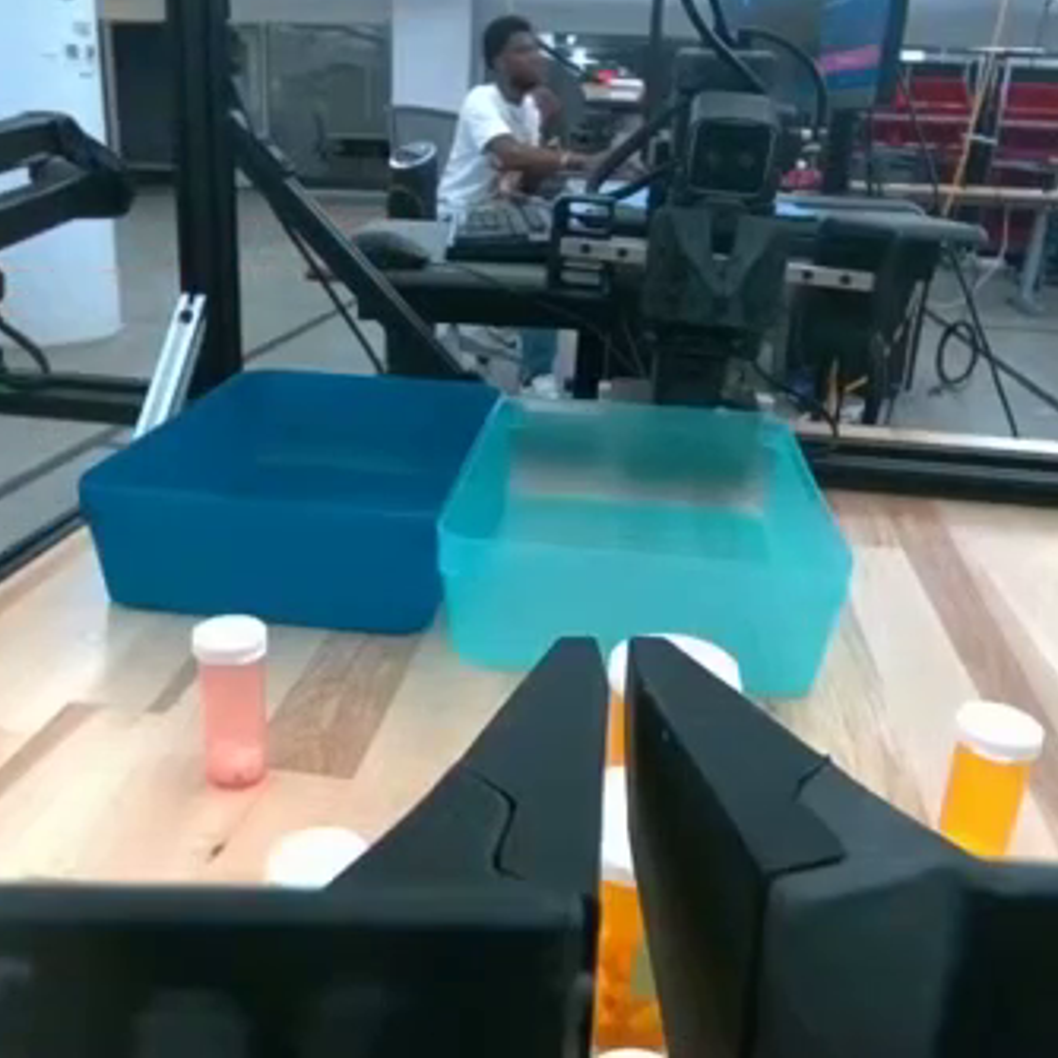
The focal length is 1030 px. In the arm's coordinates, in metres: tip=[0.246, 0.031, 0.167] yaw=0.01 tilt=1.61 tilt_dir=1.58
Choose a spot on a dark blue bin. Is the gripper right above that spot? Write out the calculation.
Dark blue bin: pixel (264, 508)
Spot straight below the gripper: below the image
Error right in the image ≈ -0.112 m
Error up in the image ≈ 0.357 m
Image right, in the arm's axes = (cos(yaw), sin(yaw)) = (cos(0.01), sin(0.01)) = (1.000, 0.010)
Image up, in the arm's axes = (-sin(yaw), cos(yaw)) = (-0.010, 1.000)
Move = error right × image right + error up × image up = -0.112 × (1.000, 0.010) + 0.357 × (-0.010, 1.000) = (-0.116, 0.356) m
Goal = tip + move = (0.246, 0.031) + (-0.116, 0.356) = (0.130, 0.387) m
Length of the move = √((-0.116)² + 0.356²) = 0.374 m
Lined up (within 0.02 m)? 0.374 ≥ 0.02, so no
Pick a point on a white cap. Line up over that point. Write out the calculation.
White cap: pixel (1002, 736)
Spot straight below the gripper: below the image
Error right in the image ≈ 0.161 m
Error up in the image ≈ 0.196 m
Image right, in the arm's axes = (cos(yaw), sin(yaw)) = (cos(0.01), sin(0.01)) = (1.000, 0.010)
Image up, in the arm's axes = (-sin(yaw), cos(yaw)) = (-0.010, 1.000)
Move = error right × image right + error up × image up = 0.161 × (1.000, 0.010) + 0.196 × (-0.010, 1.000) = (0.159, 0.198) m
Goal = tip + move = (0.246, 0.031) + (0.159, 0.198) = (0.405, 0.229) m
Length of the move = √(0.159² + 0.198²) = 0.254 m
Already lined up (within 0.02 m)? 0.254 ≥ 0.02, so no
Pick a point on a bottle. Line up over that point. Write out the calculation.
Bottle: pixel (226, 641)
Spot straight below the gripper: below the image
Error right in the image ≈ -0.103 m
Error up in the image ≈ 0.242 m
Image right, in the arm's axes = (cos(yaw), sin(yaw)) = (cos(0.01), sin(0.01)) = (1.000, 0.010)
Image up, in the arm's axes = (-sin(yaw), cos(yaw)) = (-0.010, 1.000)
Move = error right × image right + error up × image up = -0.103 × (1.000, 0.010) + 0.242 × (-0.010, 1.000) = (-0.105, 0.241) m
Goal = tip + move = (0.246, 0.031) + (-0.105, 0.241) = (0.141, 0.272) m
Length of the move = √((-0.105)² + 0.241²) = 0.263 m
Already lined up (within 0.02 m)? 0.263 ≥ 0.02, so no
